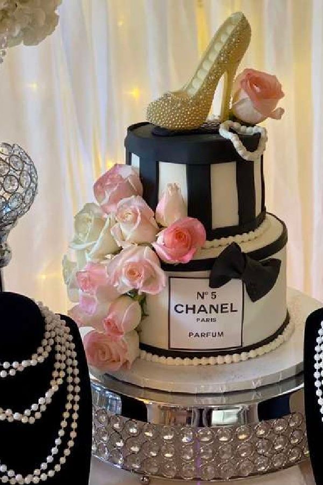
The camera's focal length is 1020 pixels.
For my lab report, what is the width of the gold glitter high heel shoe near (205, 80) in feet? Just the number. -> 0.2
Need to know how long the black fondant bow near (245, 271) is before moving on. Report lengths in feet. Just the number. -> 0.3
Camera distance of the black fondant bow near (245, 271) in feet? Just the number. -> 4.1
